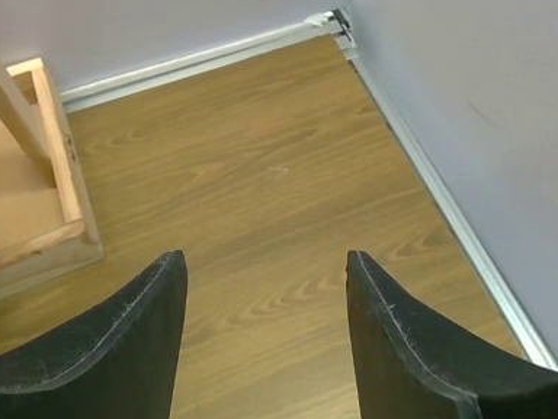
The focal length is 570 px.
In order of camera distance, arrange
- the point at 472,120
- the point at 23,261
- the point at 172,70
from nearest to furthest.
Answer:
1. the point at 23,261
2. the point at 472,120
3. the point at 172,70

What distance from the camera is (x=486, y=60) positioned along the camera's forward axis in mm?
486

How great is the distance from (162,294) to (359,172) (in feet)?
1.553

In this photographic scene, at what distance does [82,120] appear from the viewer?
2.087 feet

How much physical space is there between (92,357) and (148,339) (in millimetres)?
28

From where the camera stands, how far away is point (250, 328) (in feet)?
1.662

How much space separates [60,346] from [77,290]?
0.473 meters

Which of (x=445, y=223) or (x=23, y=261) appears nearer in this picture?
(x=23, y=261)

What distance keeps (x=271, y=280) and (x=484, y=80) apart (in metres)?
0.262

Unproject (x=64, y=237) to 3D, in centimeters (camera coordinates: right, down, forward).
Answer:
(-18.6, 2.4, 49.9)

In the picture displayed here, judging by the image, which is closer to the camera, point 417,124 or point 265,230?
point 265,230

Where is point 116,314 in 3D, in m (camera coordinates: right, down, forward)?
(-0.029, 0.019, 0.104)

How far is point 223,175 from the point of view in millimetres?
589

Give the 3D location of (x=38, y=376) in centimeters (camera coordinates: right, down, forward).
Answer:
(-3.2, 2.2, 7.6)

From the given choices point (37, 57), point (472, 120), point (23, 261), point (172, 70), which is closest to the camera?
point (23, 261)

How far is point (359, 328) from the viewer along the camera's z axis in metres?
0.124

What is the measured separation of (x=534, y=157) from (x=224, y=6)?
1.246 feet

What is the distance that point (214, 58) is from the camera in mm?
676

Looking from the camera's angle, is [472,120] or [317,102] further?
[317,102]

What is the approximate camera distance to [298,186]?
577 millimetres

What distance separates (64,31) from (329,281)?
381mm

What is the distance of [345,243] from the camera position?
542 millimetres

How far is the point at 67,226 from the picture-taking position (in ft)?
1.656
